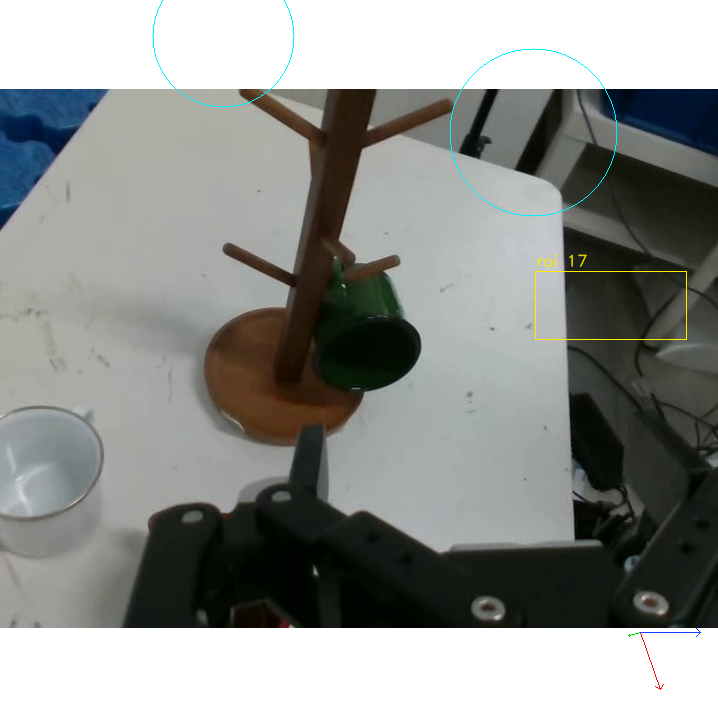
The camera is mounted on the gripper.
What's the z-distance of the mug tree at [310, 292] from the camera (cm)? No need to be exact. 52
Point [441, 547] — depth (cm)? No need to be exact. 59
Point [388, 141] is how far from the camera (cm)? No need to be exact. 92
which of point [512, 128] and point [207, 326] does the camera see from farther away point [512, 128]
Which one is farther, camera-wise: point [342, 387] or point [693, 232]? point [693, 232]
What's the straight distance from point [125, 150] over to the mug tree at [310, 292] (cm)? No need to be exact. 39
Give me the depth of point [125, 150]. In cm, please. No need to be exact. 78
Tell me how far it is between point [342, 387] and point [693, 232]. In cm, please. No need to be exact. 137
